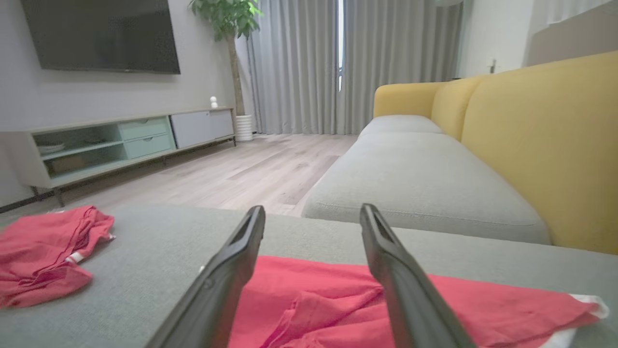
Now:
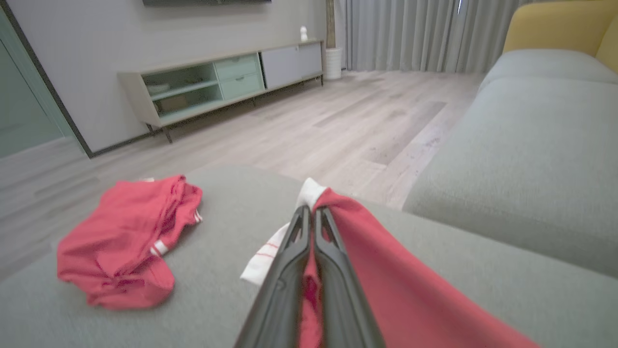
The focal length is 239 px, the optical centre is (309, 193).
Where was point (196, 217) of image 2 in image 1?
[109, 235]
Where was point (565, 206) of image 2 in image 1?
[390, 199]
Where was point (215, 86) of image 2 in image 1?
[120, 145]
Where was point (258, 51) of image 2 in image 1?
[168, 114]
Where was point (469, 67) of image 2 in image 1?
[354, 131]
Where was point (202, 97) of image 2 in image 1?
[103, 158]
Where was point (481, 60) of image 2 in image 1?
[361, 125]
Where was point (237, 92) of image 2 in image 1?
[145, 152]
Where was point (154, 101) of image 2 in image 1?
[45, 161]
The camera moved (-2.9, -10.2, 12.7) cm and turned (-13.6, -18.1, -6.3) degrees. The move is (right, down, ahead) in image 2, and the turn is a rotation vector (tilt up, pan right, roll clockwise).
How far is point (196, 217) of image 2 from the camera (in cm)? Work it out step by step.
Same point in image 1: (109, 235)
Lens distortion: small
Without the rotation = (109, 235) rotated by (13.6, 18.1, 6.3) degrees = (214, 161)
Shift in y = 161 − 217 = -56 px
Pixels from centre = 161 − 193 = -32 px
Depth = (focal length × move down − pixels from centre × move ahead) / shift = (239 × (-10.2) − (-32) × 12.7) / (-56) = (-2437.8 − (-406.4)) / (-56) = -2031.4 / (-56) = 36.3 cm
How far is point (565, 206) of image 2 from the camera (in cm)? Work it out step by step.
Same point in image 1: (390, 199)
Lens distortion: too large to triangulate
Depth by eye ≈ 35.6 cm
